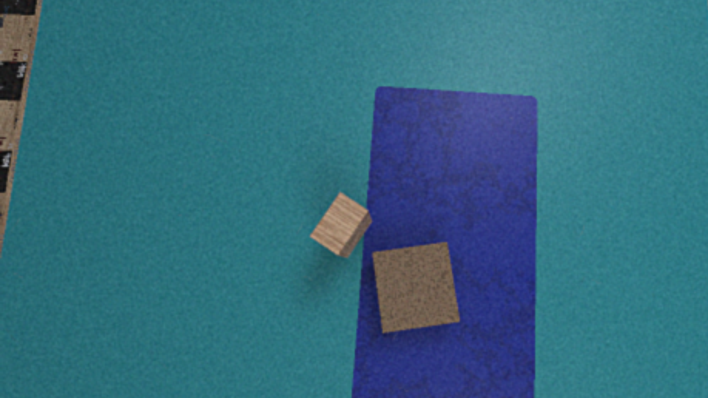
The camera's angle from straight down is 12 degrees.
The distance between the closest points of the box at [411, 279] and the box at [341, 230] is 2.7 centimetres.
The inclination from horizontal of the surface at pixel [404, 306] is 0 degrees.
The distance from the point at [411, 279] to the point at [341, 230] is 11.4 centimetres.
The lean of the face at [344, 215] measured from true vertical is 90 degrees.
